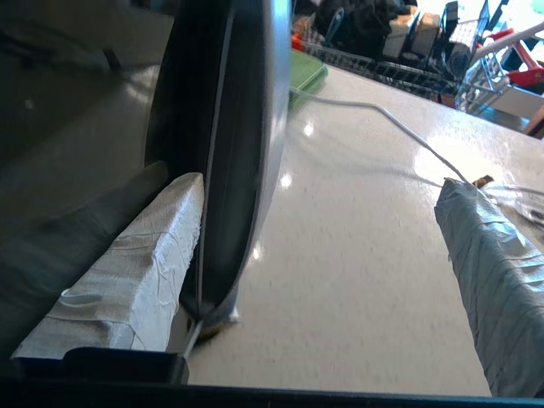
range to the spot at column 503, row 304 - 8.6cm
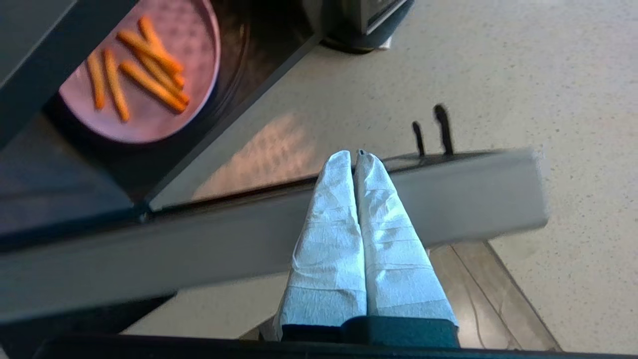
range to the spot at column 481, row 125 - 39.9cm
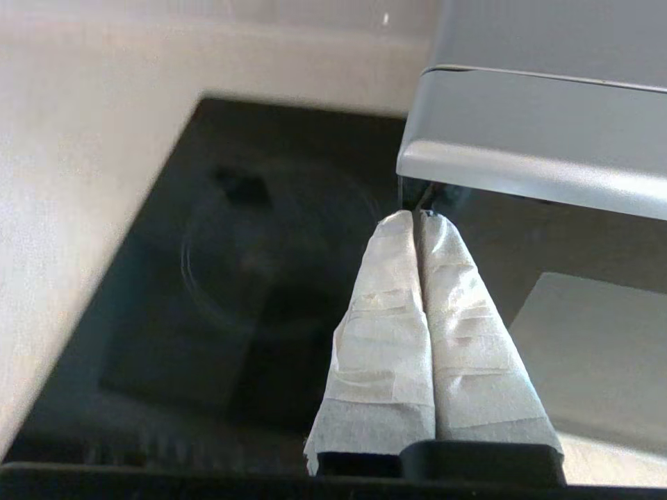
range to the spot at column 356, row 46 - 45.5cm
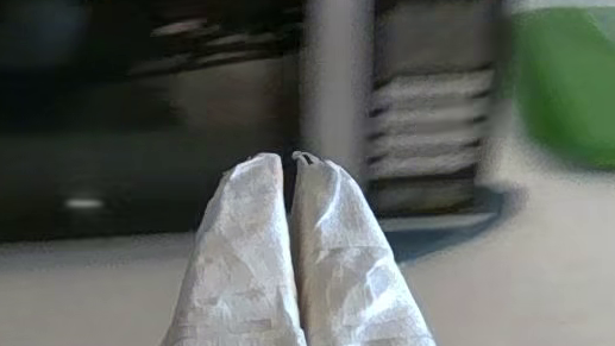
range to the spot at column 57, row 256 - 55.6cm
